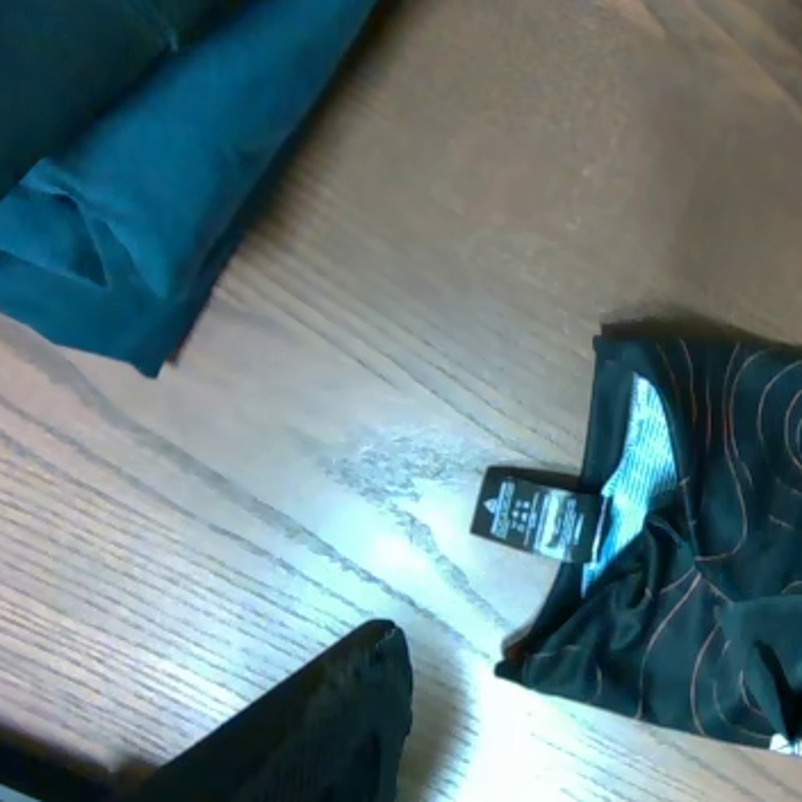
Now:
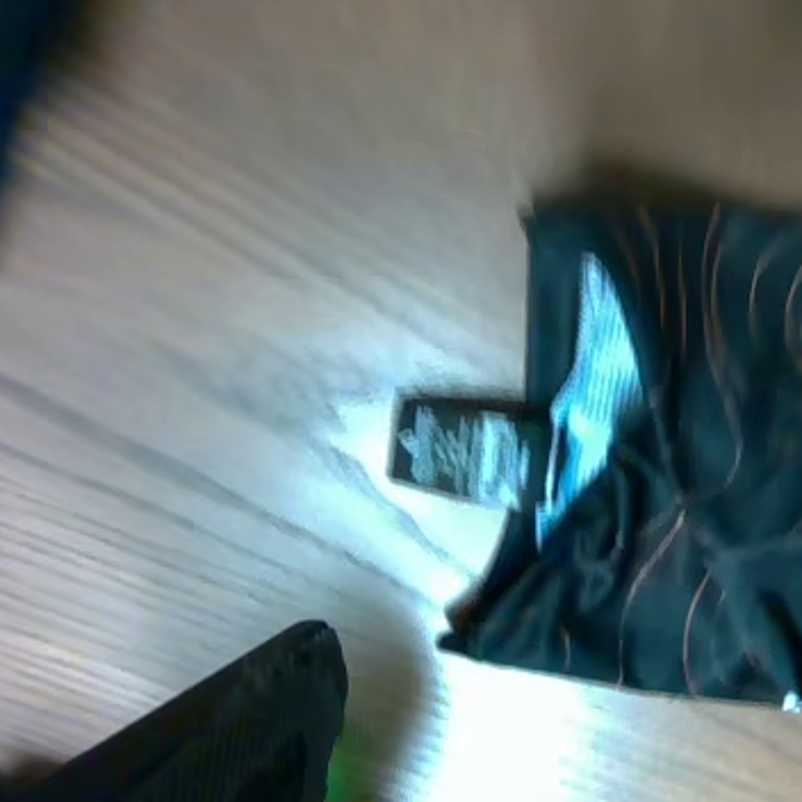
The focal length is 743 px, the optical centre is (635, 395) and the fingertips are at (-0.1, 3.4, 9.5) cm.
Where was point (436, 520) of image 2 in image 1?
[484, 576]
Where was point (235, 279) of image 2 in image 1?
[353, 382]
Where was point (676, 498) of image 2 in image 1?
[695, 560]
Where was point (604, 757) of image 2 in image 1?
[600, 788]
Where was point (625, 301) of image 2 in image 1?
[666, 407]
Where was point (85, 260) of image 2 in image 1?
[246, 363]
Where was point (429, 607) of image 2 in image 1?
[469, 649]
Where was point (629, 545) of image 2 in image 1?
[655, 598]
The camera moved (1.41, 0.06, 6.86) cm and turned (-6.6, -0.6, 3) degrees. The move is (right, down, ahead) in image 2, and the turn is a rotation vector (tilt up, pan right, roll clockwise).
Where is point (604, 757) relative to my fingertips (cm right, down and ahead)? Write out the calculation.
Same point in image 1: (600, 788)
Lens distortion: small
Corrected for the turn = (600, 788) rotated by (6.6, 0.6, -3) degrees = (627, 685)
Parallax in y = 685 - 757 = -72 px
Pixels from centre = 685 - 395 = 290 px
Depth = (focal length * move down - pixels from centre * move ahead) / parallax = (743 * 0.06 - 290 * 6.86) / (-72) = (44.58 - 1989.4) / (-72) = -1944.82 / (-72) = 27.0 cm
Right of the camera = (x - centre x) * depth / focal length = (604 - 635) * 27.0 / 743 = -1.1 cm
Down from the camera = (y - centre y) * depth / focal length = (757 - 395) * 27.0 / 743 = 13.2 cm
Offset = (right, down, depth) - fingertips = (-1.1, 13.2, 27.0) - (-0.1, 3.4, 9.5) = (-1.0, 9.8, 17.5) cm
Between the fingers? no
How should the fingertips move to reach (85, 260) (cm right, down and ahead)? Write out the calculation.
Same point in image 1: (246, 363)
Lens distortion: small
Corrected for the turn = (246, 363) rotated by (6.6, 0.6, -3) degrees = (249, 297)
Parallax in x = 249 - 85 = 164 px
Pixels from centre = 249 - 635 = -386 px
Depth = (focal length * move right - pixels from centre * move ahead) / parallax = (743 * 1.41 - (-386) * 6.86) / 164 = (1047.63 - (-2647.96)) / 164 = 3695.59 / 164 = 22.5 cm
Right of the camera ~ -16.9 cm
Down from the camera ~ -4.1 cm
Offset = (right, down, depth) - fingertips = (-16.9, -4.1, 22.5) - (-0.1, 3.4, 9.5) = (-16.8, -7.5, 13.0) cm
Between the fingers? no
